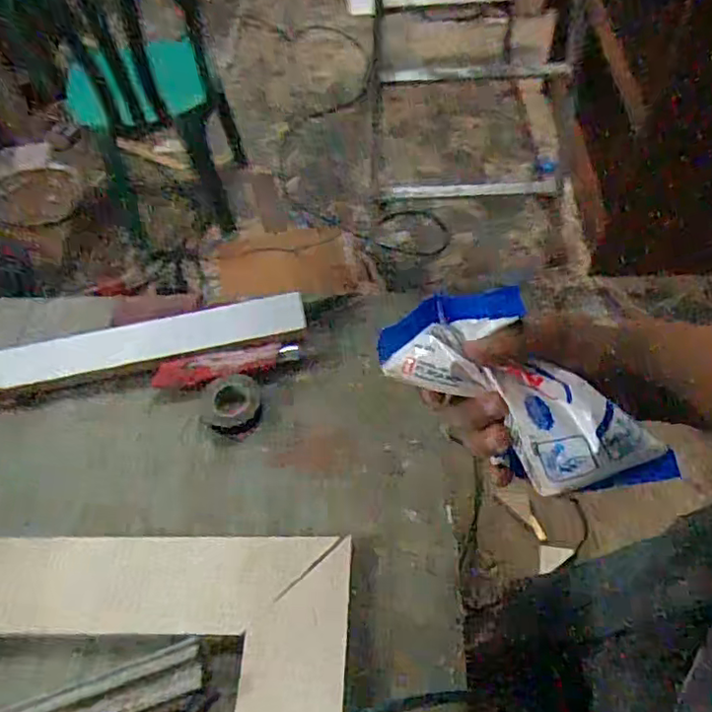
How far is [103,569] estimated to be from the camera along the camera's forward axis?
1.728 ft

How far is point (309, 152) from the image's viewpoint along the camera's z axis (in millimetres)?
631

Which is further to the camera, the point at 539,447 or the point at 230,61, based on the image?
the point at 230,61

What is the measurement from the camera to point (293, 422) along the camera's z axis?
0.61 metres

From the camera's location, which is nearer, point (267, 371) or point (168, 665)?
point (168, 665)

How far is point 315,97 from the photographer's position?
22.24 inches

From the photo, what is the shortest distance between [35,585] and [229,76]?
0.47m

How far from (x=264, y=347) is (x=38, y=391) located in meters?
0.23

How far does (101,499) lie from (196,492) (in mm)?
86

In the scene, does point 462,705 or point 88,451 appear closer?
point 462,705

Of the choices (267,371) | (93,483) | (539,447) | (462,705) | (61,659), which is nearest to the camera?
(539,447)

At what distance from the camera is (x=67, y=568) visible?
528mm

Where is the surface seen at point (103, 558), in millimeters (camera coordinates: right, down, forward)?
(-217, 174, 532)

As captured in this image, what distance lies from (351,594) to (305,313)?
0.29m

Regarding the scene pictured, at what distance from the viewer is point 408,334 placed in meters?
0.39

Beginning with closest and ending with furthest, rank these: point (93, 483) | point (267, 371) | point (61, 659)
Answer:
1. point (61, 659)
2. point (93, 483)
3. point (267, 371)

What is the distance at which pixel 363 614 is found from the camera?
50.0cm

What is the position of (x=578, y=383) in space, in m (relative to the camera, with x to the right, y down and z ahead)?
(0.126, 0.015, 0.348)

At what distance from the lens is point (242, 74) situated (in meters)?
0.54

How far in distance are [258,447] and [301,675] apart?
0.21 meters

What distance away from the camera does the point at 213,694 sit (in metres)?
0.46

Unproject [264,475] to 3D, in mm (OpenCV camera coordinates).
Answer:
(-85, 112, 580)

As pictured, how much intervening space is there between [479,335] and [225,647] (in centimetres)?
32.3
